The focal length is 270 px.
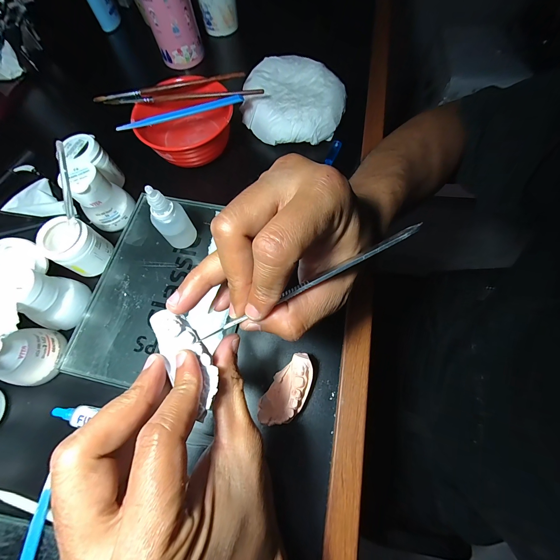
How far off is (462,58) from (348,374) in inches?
38.89

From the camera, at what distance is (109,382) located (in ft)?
0.798

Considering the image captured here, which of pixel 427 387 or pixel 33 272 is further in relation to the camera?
pixel 427 387

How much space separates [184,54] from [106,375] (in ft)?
1.420

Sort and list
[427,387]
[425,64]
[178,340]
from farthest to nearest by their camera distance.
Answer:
[425,64]
[427,387]
[178,340]

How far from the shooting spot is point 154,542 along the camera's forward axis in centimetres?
9.4

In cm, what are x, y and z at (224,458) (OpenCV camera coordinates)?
(-2.8, 8.8, 13.3)

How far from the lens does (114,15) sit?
0.433 metres

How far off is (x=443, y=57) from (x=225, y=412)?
1043 mm

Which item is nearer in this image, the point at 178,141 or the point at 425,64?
the point at 178,141

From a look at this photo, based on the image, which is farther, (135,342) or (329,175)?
(135,342)

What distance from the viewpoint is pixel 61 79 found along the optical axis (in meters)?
0.459

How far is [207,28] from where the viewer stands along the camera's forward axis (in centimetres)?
42.0

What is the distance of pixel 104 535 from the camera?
102mm

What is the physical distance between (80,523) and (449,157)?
1.209 ft

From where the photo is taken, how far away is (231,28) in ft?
1.379

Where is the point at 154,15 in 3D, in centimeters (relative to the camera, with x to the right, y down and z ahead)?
(-16.0, -33.8, 34.5)

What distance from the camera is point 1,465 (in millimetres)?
240

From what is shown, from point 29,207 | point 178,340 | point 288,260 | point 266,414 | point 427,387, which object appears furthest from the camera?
point 427,387

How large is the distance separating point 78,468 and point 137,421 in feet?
0.082

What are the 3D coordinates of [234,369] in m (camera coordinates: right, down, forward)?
(-0.027, 0.053, 0.159)

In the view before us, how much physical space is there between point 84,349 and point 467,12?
1006 mm

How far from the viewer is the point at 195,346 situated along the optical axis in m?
0.153
